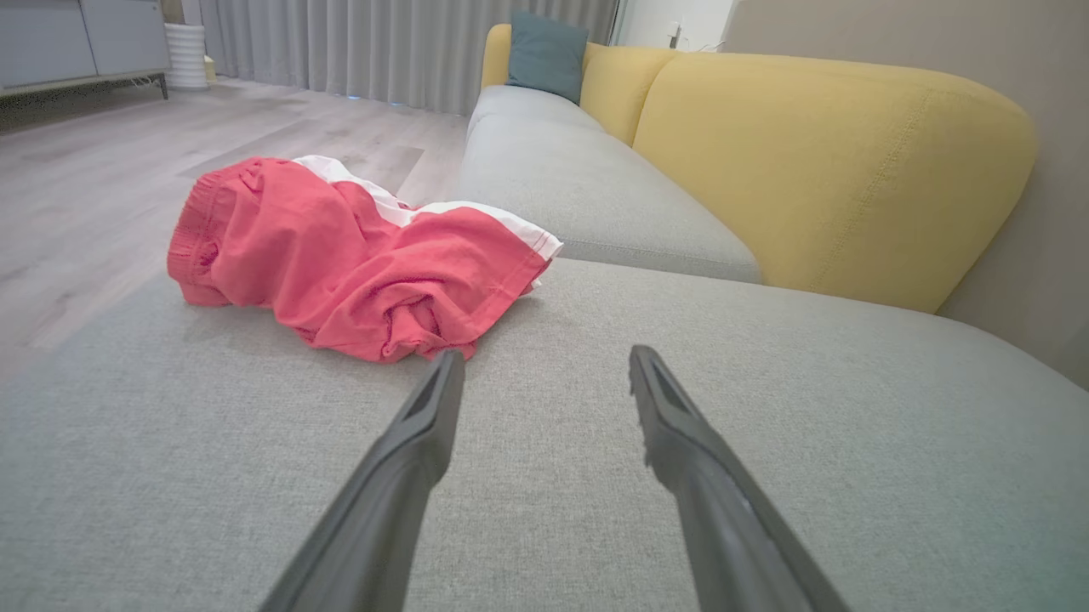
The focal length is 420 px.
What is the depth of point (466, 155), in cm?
104.8
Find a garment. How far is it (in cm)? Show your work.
Position in the image: (339, 255)
Edges: (182, 210), (508, 309)
Span in pixels = √((508 - 182)² + (309 - 210)²) = 341 px
Actual span ≈ 23.1 cm
Distance = focal length · actual span / span in pixels = 420 · 23.1 / 341 = 28.5 cm
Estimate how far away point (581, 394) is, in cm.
28.3
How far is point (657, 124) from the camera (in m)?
1.38
